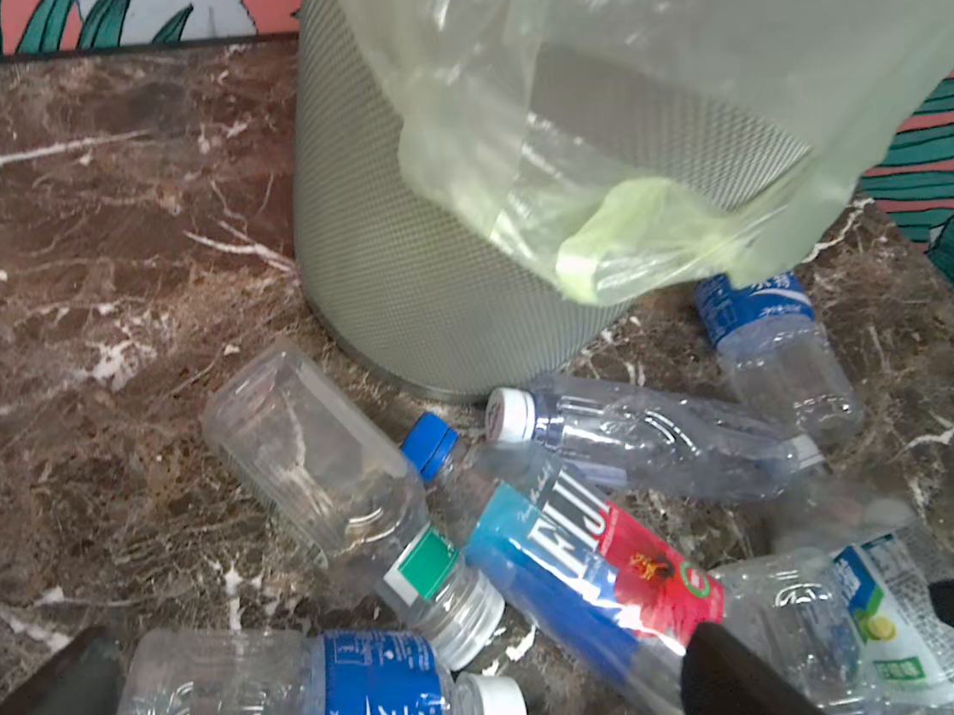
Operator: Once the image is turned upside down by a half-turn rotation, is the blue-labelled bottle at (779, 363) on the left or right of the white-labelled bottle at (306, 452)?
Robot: left
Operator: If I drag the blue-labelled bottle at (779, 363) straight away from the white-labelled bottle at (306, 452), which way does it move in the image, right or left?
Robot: right
